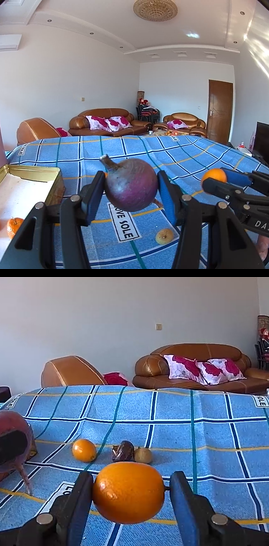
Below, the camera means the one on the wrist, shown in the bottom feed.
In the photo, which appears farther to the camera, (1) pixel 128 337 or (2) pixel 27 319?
(1) pixel 128 337

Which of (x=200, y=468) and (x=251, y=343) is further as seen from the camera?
(x=251, y=343)

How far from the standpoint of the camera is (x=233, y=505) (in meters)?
0.22

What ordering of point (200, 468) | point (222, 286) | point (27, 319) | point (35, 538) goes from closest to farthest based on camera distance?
point (35, 538)
point (200, 468)
point (27, 319)
point (222, 286)

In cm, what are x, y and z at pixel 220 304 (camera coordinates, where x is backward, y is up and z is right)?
(-327.6, 186.3, 149.6)

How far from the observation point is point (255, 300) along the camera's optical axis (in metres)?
3.61

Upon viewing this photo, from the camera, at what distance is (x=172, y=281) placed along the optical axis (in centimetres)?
281.6

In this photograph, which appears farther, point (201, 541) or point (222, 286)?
point (222, 286)

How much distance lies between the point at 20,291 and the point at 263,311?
4.38 metres

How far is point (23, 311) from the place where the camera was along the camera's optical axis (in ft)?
7.03

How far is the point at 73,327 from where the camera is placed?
8.053 ft

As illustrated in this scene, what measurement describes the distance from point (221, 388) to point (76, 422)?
7.534 feet

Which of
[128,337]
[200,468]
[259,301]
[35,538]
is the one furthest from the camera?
[259,301]

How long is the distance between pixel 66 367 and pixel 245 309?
3729mm

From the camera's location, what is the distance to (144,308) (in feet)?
9.08

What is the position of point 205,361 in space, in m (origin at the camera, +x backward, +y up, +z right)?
(-2.930, 0.711, 0.998)

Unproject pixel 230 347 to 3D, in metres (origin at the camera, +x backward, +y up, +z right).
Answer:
(-3.232, 1.053, 1.561)

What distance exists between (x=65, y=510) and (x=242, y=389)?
2832 mm

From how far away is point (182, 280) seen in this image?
2.88 metres

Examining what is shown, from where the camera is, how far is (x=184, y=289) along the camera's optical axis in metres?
2.93

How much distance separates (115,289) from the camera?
253.1cm

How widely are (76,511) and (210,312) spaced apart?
149.17 inches

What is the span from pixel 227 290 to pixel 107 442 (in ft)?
13.20
